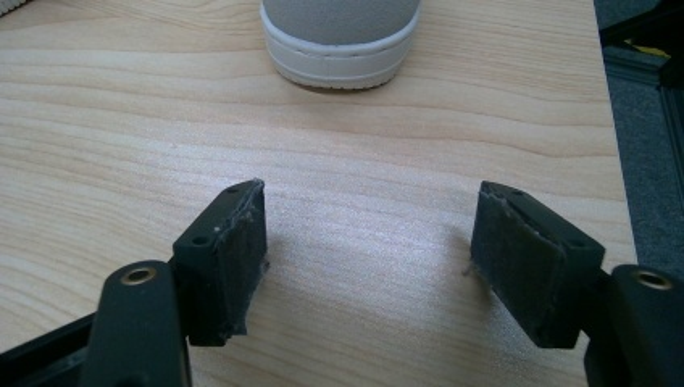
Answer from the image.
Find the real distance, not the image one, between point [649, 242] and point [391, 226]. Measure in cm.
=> 101 centimetres.
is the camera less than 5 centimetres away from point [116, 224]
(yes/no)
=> No.
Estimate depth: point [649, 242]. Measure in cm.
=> 82 centimetres.
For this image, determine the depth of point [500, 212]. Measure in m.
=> 0.08 metres.
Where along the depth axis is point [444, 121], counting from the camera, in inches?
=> 5 inches.
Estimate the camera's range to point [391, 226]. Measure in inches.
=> 4 inches.
